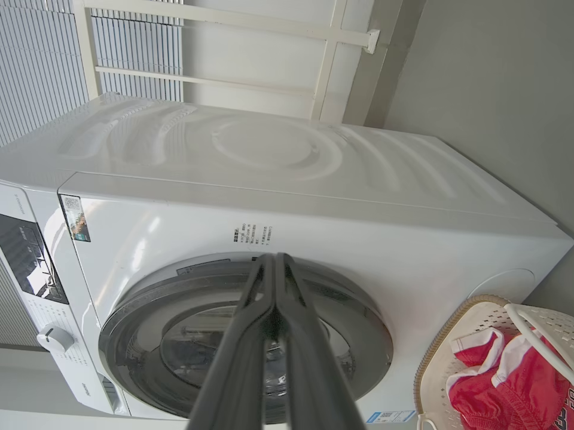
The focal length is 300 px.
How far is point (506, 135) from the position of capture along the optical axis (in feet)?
1.909

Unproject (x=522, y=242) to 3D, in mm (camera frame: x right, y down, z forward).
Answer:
(326, 39, 422)

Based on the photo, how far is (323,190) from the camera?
1.420ft

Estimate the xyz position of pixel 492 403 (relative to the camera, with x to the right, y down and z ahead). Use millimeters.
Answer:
(313, 287, 454)

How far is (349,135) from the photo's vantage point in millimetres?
665

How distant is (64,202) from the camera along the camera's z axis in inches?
13.64

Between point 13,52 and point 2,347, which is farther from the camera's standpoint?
point 2,347

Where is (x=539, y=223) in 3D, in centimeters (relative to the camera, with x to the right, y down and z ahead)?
(37.1, 1.3, 44.7)

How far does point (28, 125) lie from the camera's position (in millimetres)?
1158

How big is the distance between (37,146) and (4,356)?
8.266 ft

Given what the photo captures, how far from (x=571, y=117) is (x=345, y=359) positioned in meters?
0.522

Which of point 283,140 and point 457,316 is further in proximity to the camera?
point 283,140

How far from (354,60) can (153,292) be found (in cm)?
111.2

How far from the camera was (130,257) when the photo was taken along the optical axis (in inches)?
15.77

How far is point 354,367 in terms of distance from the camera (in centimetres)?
52.8

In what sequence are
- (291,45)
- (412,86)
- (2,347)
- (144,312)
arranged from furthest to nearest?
1. (2,347)
2. (291,45)
3. (412,86)
4. (144,312)

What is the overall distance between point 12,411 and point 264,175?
2.463 m

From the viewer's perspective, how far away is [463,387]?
0.502 m

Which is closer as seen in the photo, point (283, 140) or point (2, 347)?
point (283, 140)

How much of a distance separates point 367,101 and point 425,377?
872mm

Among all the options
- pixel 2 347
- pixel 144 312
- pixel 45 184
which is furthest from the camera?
pixel 2 347

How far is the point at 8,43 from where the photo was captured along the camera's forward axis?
3.281 feet

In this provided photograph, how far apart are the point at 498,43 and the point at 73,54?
4.449 ft
